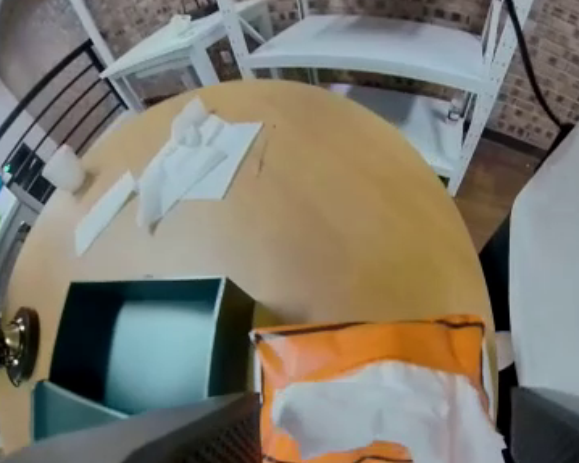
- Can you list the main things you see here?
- Table, tissues, open box, orange-and-white item, shelves, brick-patterned wall
- Tell me the distance from the camera to the round wooden table at x=329, y=220. Answer in centimetres. Return JSON.
- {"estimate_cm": 25.2}
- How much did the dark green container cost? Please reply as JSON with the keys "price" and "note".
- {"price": null, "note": "The photo doesn't show what the container cost."}
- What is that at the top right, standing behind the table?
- It's a white shelving unit with flat shelves.
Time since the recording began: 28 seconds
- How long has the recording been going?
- 28 seconds
